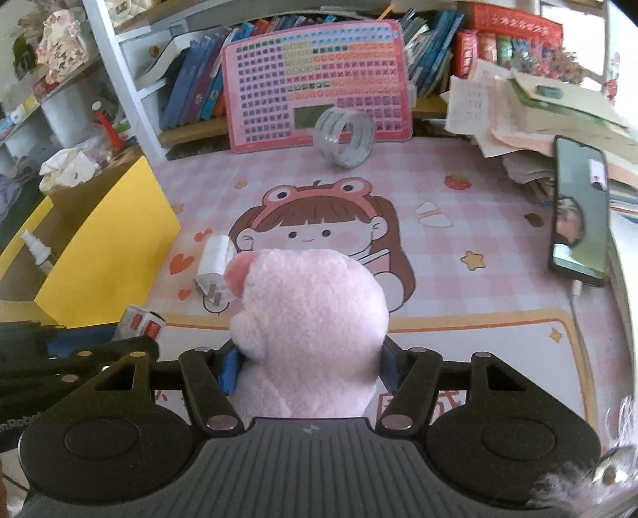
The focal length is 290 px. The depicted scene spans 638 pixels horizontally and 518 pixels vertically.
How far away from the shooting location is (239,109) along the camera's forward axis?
467mm

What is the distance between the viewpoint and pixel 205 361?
0.09m

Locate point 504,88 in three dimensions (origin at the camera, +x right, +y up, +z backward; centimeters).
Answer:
(29.5, 26.7, -31.6)

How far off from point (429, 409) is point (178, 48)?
64.4cm

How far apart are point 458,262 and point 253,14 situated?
697 millimetres

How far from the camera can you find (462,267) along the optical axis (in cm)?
25.9

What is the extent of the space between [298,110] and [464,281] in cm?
37.6

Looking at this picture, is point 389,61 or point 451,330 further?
point 389,61

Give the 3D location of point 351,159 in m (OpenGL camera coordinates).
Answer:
(0.060, 0.147, -0.391)

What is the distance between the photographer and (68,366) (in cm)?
9.1

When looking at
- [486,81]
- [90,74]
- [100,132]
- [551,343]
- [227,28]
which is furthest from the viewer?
[90,74]

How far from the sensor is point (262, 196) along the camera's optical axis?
15.52 inches

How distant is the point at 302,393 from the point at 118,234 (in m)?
0.26

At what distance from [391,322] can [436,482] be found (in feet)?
0.67

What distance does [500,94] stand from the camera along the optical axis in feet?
1.05

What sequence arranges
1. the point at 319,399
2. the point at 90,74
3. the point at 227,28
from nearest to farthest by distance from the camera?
the point at 319,399
the point at 227,28
the point at 90,74

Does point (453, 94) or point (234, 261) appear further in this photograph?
point (453, 94)

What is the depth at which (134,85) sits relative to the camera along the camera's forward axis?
460 mm

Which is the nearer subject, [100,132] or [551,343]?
[551,343]

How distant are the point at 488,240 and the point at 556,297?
0.10 m

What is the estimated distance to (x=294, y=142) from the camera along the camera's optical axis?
18.73 inches

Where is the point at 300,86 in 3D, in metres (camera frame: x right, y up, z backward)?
(-0.013, 0.299, -0.432)

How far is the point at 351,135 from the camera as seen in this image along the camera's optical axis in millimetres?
377
